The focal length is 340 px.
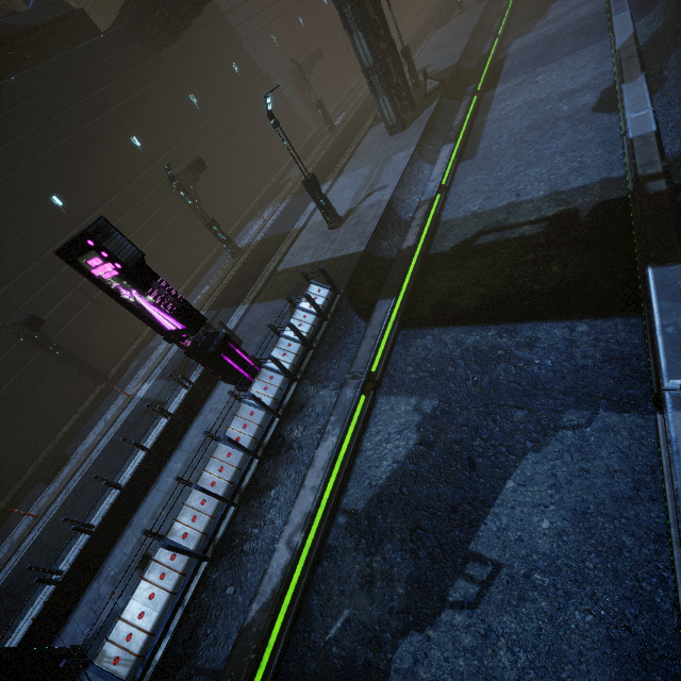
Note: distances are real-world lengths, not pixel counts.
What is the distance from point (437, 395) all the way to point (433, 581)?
13.0 feet

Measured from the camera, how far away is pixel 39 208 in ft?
55.7

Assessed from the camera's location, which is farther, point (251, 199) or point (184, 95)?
point (251, 199)

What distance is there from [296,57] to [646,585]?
40942 mm

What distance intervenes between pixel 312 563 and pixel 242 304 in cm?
1124

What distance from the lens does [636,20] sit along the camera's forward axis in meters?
15.9

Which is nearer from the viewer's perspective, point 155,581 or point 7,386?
point 155,581

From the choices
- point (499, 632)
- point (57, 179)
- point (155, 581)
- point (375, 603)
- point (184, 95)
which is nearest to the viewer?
point (499, 632)

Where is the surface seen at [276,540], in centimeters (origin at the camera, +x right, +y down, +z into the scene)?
(-155, 482, 822)

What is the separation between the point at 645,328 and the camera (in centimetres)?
709

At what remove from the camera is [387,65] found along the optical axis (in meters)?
19.5

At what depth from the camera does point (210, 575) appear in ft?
25.2

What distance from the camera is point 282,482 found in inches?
351

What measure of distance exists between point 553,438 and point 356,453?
4447 mm

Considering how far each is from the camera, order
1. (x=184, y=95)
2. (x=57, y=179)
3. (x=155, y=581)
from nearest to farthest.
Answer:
(x=155, y=581) → (x=57, y=179) → (x=184, y=95)

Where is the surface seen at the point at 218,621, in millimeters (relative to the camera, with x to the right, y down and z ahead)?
(-2646, 6112, 7395)

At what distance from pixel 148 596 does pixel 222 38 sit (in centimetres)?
3373

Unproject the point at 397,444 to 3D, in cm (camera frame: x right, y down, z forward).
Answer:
(141, 257, 842)

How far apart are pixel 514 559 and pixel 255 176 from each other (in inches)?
1163

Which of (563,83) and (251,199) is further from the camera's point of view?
(251,199)

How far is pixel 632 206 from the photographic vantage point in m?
9.10

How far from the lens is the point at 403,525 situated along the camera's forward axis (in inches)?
282

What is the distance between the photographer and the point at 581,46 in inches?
682
